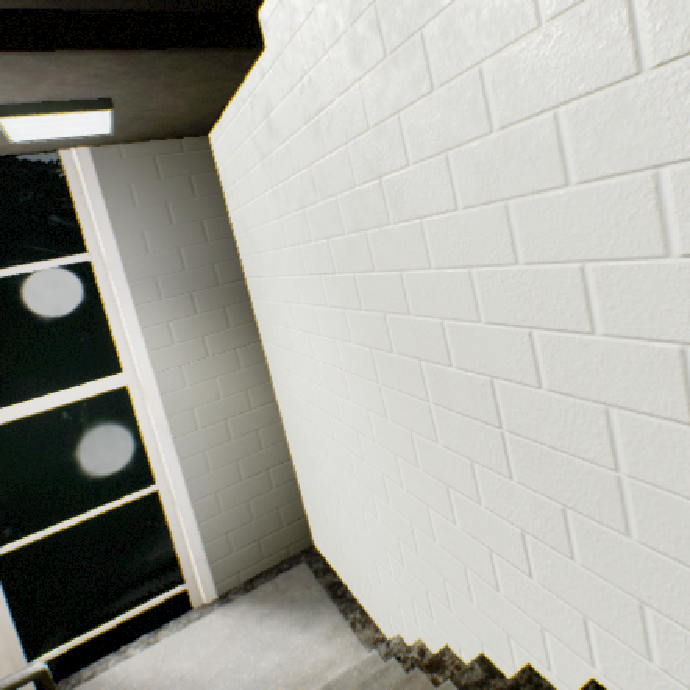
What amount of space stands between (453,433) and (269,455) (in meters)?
2.65

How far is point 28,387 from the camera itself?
366cm

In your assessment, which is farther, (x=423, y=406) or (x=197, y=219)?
(x=197, y=219)

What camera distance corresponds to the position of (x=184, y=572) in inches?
165

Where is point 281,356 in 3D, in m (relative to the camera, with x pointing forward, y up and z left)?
(3.63, -0.06, 0.43)

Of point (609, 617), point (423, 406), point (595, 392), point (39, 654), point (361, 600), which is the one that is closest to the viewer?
point (595, 392)

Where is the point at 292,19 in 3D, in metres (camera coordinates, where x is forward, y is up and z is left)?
(1.92, 1.32, 0.21)

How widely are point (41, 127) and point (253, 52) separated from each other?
124 centimetres

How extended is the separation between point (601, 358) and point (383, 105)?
1.03 meters

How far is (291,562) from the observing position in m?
4.27

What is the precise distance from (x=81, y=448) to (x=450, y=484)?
293 centimetres

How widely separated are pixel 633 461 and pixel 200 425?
333 cm

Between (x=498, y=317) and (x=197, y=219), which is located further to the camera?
(x=197, y=219)

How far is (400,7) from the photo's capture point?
1.30 m

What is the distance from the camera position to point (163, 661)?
368 centimetres

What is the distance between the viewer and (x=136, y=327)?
3669 mm

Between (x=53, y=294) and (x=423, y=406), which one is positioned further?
(x=53, y=294)

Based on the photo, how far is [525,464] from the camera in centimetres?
145

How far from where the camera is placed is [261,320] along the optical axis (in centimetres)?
388

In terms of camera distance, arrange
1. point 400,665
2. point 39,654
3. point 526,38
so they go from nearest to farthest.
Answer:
point 526,38
point 400,665
point 39,654

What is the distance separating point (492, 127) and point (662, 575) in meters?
1.10

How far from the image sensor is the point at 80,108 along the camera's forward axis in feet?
8.31

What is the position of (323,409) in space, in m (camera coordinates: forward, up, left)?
(3.09, -0.37, 0.11)
